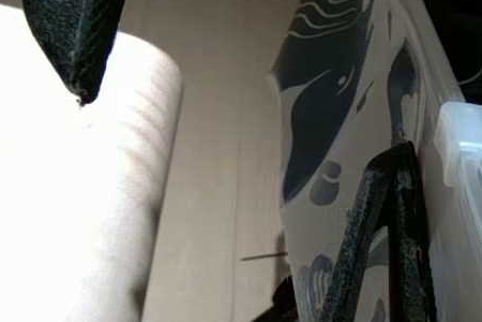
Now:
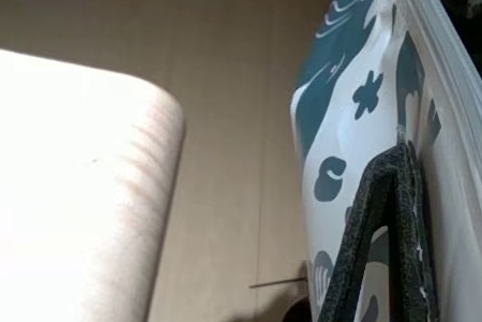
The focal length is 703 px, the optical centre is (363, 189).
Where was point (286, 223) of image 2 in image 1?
[265, 190]
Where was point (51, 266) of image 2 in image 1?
[46, 240]
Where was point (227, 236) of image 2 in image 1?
[204, 204]
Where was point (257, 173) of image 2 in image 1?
[235, 139]
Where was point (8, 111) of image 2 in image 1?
out of view
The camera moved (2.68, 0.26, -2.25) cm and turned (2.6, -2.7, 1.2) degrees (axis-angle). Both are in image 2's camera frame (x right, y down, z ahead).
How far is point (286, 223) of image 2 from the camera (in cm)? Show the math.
Same point in image 1: (265, 190)
Lens distortion: small
With the camera's turn undone = (265, 190) rotated by (-2.6, 2.7, -1.2) degrees = (299, 224)
Parallax in x = 299 - 286 = 13 px
Pixels from centre = 299 - 363 = -64 px
Depth = (focal length × move right - pixels from centre × move ahead) / parallax = (703 × 2.68 - (-64) × (-2.25)) / 13 = (1884.04 - 144) / 13 = 1740.04 / 13 = 133.8 cm
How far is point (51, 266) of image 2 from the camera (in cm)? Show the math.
Same point in image 1: (46, 240)
Lens distortion: small
With the camera's turn undone = (46, 240) rotated by (-2.6, 2.7, -1.2) degrees = (85, 277)
Parallax in x = 85 - 51 = 34 px
Pixels from centre = 85 - 363 = -278 px
Depth = (focal length × move right - pixels from centre × move ahead) / parallax = (703 × 2.68 - (-278) × (-2.25)) / 34 = (1884.04 - 625.5) / 34 = 1258.54 / 34 = 37.0 cm
